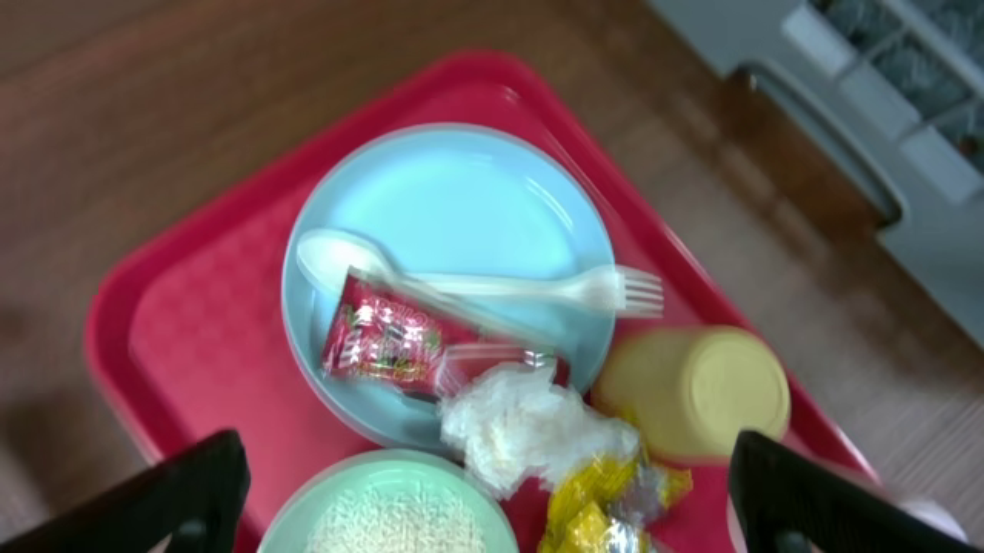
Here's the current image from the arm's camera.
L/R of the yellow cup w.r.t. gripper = Right
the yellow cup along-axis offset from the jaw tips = 0.10 m
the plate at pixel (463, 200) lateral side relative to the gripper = Left
